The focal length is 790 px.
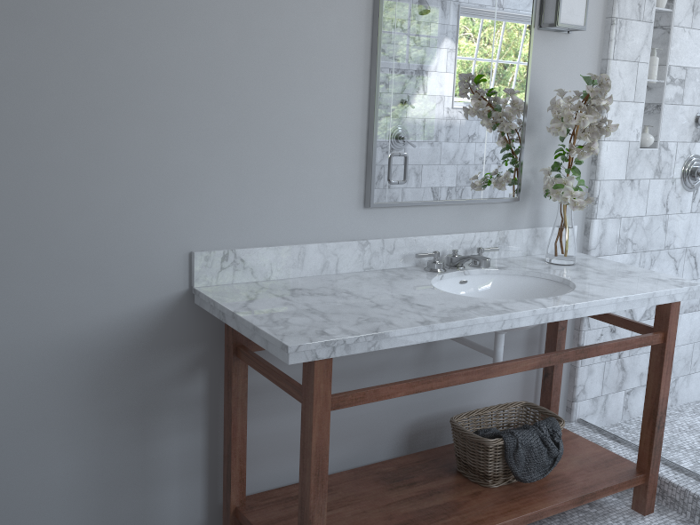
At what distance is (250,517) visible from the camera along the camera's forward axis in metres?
2.47

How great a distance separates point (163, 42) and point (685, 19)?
508 cm

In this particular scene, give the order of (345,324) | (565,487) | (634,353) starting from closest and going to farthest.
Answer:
1. (345,324)
2. (565,487)
3. (634,353)

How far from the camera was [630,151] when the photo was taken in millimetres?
5828

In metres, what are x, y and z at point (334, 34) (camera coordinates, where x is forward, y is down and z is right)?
(2.49, -0.72, -0.05)

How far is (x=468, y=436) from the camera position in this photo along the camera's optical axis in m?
2.69

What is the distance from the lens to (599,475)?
2828 mm

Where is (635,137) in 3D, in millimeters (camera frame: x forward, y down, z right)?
(5845, -941, 2146)

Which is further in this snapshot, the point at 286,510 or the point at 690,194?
the point at 690,194

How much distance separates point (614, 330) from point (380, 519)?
3.62 meters

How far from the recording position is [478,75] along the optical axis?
9.17 ft

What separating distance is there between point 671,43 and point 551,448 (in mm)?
4436

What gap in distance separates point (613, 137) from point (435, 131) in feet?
12.0

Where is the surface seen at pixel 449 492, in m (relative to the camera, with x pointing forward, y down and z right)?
(2.67, 0.78, 0.34)

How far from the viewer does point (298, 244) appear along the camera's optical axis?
256 cm

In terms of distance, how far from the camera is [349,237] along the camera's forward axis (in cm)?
268

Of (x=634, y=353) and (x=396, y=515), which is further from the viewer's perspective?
(x=634, y=353)

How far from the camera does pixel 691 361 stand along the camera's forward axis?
543cm

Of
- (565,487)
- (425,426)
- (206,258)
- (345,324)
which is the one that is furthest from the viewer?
(425,426)

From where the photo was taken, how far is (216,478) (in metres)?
2.59

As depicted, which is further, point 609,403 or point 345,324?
point 609,403

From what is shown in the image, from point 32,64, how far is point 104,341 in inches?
31.1

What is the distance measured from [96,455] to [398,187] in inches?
50.6
